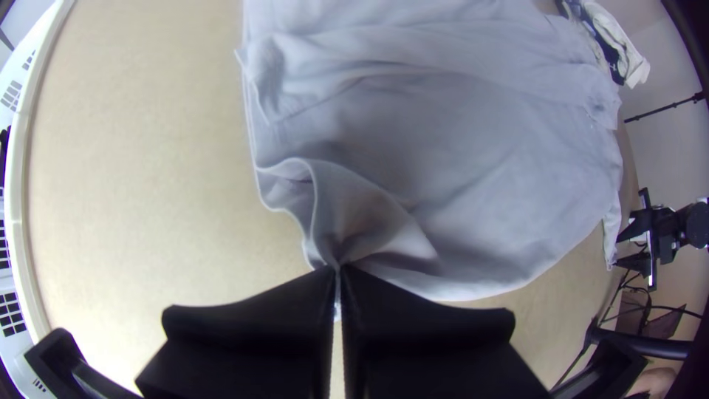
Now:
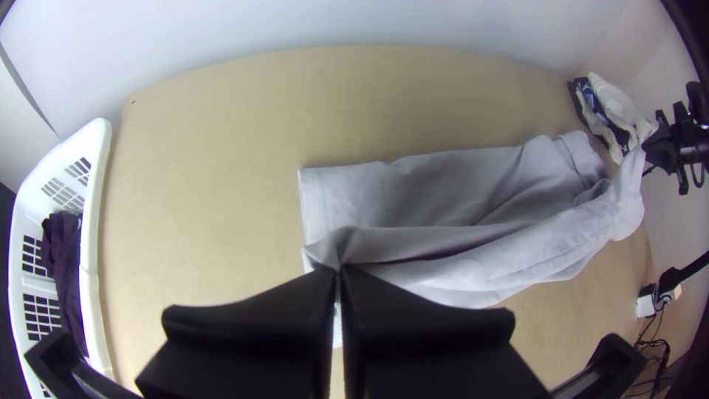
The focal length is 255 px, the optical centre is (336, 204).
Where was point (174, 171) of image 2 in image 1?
[122, 0]
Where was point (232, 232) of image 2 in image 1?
[164, 21]
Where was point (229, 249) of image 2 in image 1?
[157, 35]
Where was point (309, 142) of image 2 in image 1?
out of view
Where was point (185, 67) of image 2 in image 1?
out of view
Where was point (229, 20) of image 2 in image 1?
out of view
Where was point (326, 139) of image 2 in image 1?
out of view
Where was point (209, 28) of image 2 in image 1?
out of view
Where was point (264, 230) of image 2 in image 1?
[198, 12]
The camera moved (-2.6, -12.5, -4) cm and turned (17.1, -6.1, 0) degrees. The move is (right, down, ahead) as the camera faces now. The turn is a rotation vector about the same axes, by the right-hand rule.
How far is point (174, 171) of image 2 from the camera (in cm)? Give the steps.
Match in image 1: (122, 0)
Lens distortion: too large to triangulate
Estimated depth ≈ 23.5 cm
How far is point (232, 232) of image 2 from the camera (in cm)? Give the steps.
Match in image 1: (164, 21)
Lens distortion: too large to triangulate
Estimated depth ≈ 21.9 cm
